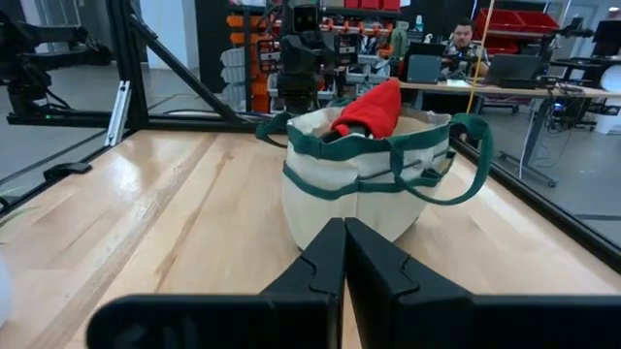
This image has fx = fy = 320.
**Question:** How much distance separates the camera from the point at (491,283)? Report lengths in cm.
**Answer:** 32.7 centimeters

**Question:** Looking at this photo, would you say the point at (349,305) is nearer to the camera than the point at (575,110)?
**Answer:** yes

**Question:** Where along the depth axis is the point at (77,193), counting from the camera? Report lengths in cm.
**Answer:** 44.6 centimeters

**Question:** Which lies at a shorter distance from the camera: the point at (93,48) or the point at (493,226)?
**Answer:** the point at (493,226)

